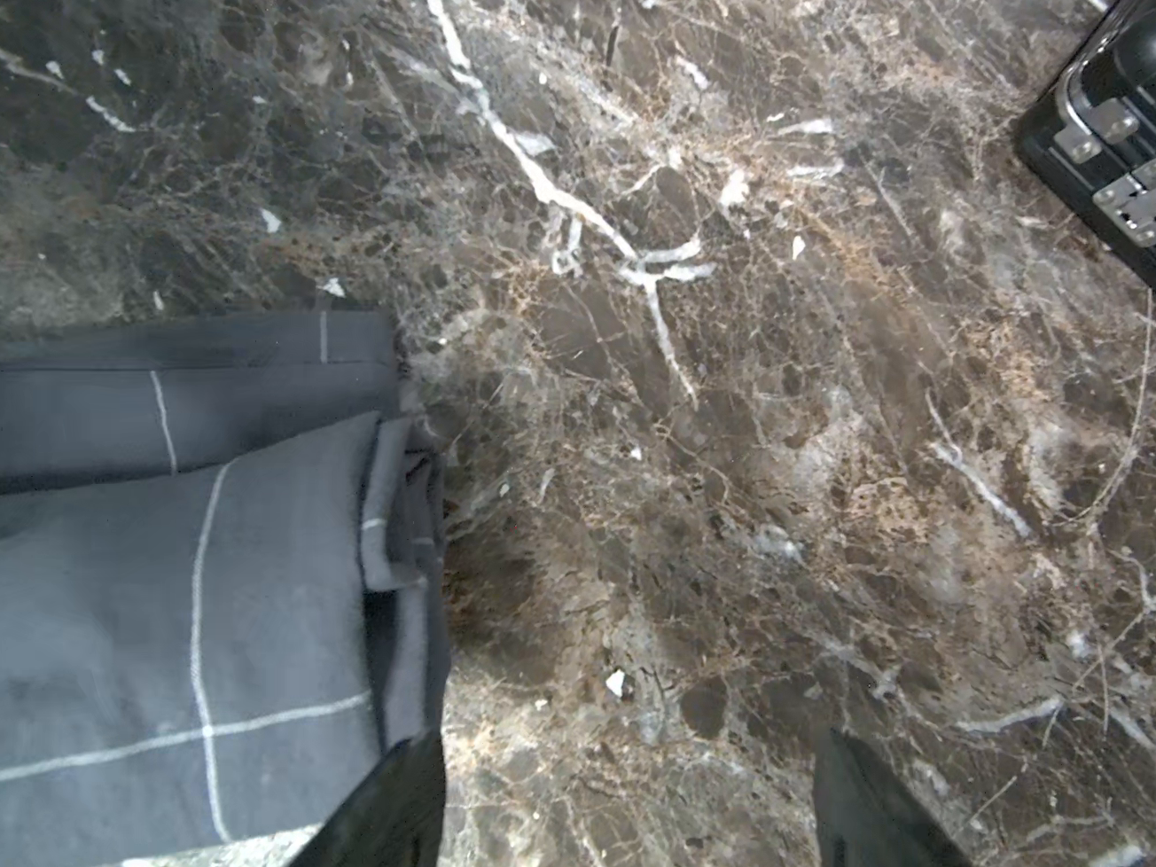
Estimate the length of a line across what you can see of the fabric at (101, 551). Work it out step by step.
True size ≈ 13.0 cm
Endpoints: (88, 334), (120, 858)
Size in the image = √((120 - 88)² + (858 - 334)²) = 525 px
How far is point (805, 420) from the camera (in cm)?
21.3
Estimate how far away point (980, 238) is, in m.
0.236
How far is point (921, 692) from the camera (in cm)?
20.4
